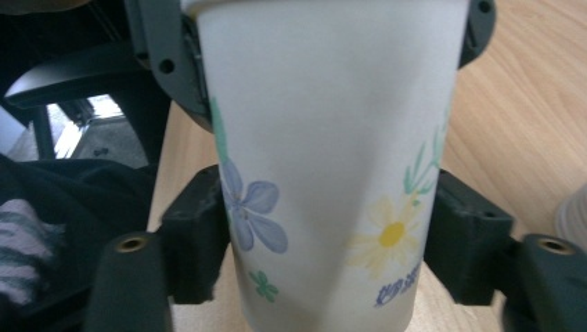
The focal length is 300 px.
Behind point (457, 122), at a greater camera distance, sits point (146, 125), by 8 inches.
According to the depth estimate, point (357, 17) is 2 inches from the camera.
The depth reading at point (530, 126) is 9 inches.
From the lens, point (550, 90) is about 10 inches away.
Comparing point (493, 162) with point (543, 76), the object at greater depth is point (543, 76).
